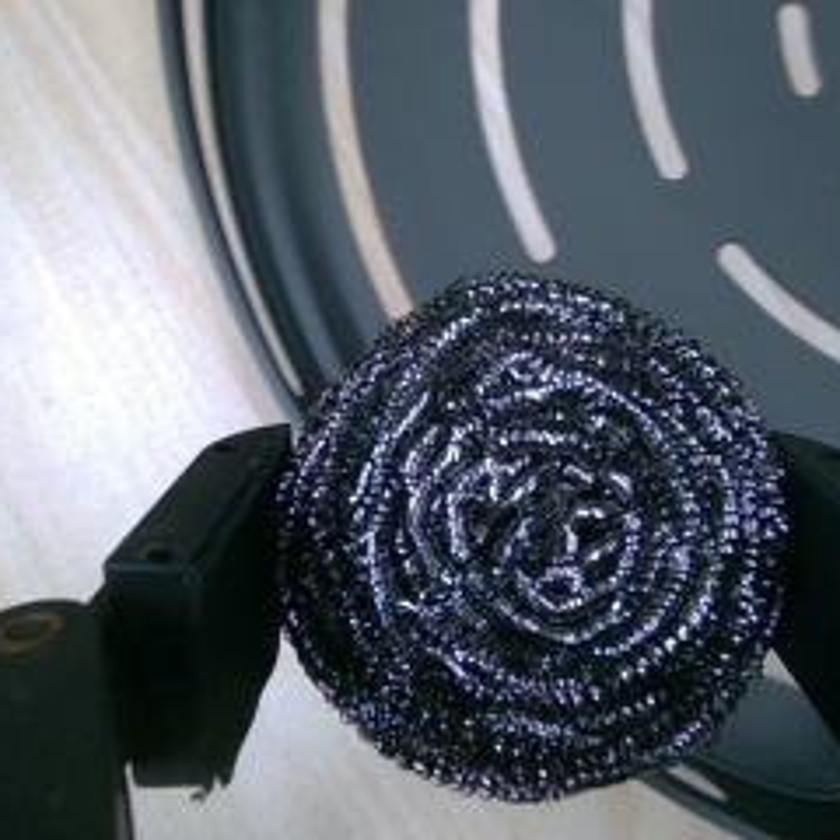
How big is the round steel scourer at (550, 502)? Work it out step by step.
Physical span ≈ 4.7 cm
Edges: (434, 775), (634, 308)
Span in pixels = √((634 − 434)² + (775 − 308)²) = 508 px
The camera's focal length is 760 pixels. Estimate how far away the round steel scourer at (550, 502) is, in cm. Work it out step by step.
Distance = focal length × physical span ÷ span in pixels = 760 × 4.7 ÷ 508 = 7.0 cm
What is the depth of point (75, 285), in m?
0.20
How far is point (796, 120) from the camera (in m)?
0.20
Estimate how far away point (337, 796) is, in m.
0.20
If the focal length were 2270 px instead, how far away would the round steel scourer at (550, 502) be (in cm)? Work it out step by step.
Distance = focal length × physical span ÷ span in pixels = 2270 × 4.7 ÷ 508 = 21.0 cm
